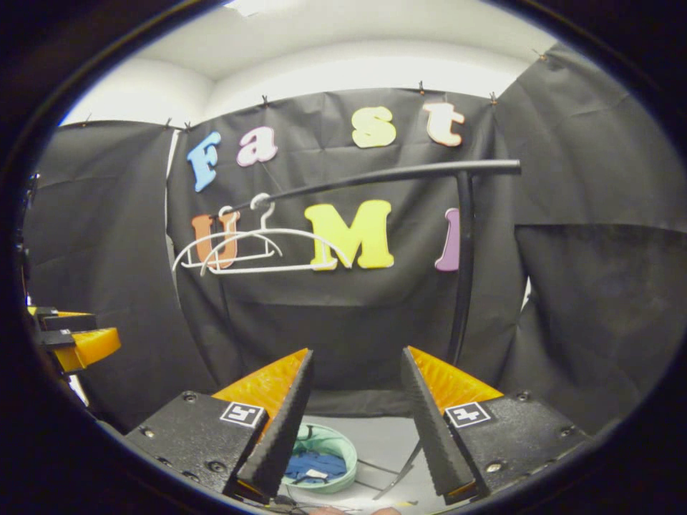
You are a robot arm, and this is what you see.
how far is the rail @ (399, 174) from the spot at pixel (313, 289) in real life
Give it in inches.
Close to 31.2 in.
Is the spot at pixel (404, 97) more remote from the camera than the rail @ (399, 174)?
Yes
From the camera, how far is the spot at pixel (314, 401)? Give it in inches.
About 46.8 in from the camera.
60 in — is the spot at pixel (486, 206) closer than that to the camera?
Yes
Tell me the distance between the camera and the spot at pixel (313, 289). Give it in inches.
Close to 38.7 in.
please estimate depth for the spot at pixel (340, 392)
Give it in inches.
Close to 47.1 in.
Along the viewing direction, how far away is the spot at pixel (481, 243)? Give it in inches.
Approximately 34.2 in.
